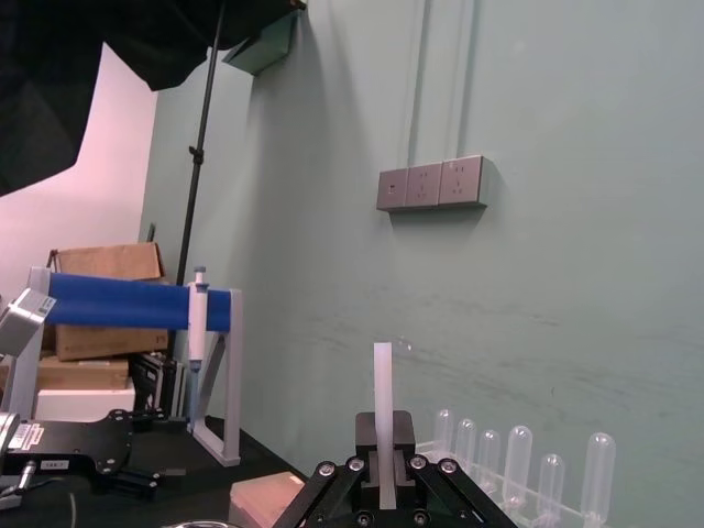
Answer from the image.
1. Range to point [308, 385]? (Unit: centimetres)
114 cm.
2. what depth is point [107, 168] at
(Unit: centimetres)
246 cm.
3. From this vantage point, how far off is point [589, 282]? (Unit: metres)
0.66 m.
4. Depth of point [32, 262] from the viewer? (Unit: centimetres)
226 cm.
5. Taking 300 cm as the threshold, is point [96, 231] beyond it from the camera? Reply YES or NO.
NO.
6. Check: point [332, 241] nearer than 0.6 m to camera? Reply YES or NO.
NO.
